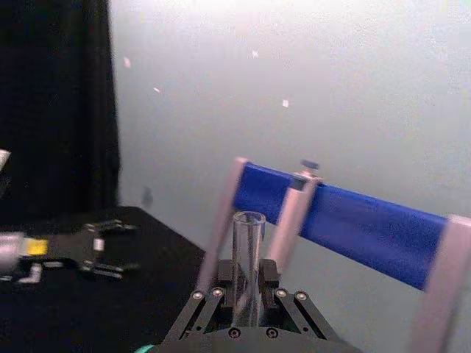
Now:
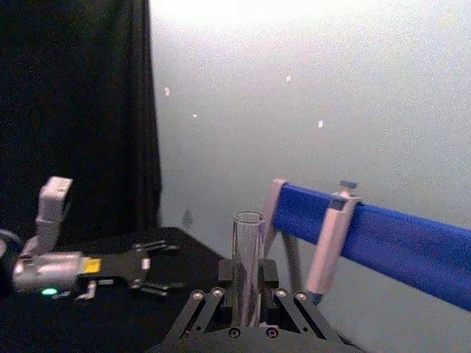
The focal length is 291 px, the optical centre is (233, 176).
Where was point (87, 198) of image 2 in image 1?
[36, 174]
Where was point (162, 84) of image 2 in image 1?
[122, 56]
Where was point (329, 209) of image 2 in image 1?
[290, 189]
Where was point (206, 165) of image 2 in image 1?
[167, 142]
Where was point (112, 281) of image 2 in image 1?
[60, 263]
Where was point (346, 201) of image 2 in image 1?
[306, 181]
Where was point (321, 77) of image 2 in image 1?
[288, 54]
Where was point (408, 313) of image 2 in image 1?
[359, 290]
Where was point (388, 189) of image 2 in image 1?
[348, 171]
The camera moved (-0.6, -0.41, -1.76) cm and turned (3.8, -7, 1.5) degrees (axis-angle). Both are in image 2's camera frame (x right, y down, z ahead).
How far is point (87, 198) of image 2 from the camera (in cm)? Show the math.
Match in image 1: (36, 174)
Lens distortion: small
Without the rotation = (36, 174) rotated by (-3.8, 7, -1.5) degrees = (84, 197)
Disparity in x = 84 - 87 = -3 px, too small to triangulate
Estimated depth ~ 95.7 cm
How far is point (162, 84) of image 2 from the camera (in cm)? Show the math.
Match in image 1: (122, 56)
Lens distortion: small
Without the rotation = (122, 56) rotated by (-3.8, 7, -1.5) degrees = (161, 84)
Disparity in x = 161 - 162 = -1 px, too small to triangulate
Estimated depth ~ 98.3 cm
